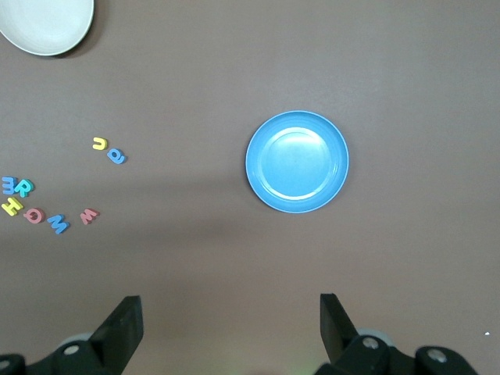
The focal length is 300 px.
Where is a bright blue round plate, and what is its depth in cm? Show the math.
Location: (298, 154)
Edge pixels: (246, 162), (348, 162)
Apparent size = 348 - 246 = 102 px
Real size ~ 19.6 cm
Distance from the camera = focal length * real size / apparent size = 300 * 19.6 / 102 = 57.6 cm
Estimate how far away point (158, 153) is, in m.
0.609
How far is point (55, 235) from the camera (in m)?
0.646
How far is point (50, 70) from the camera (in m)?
0.588
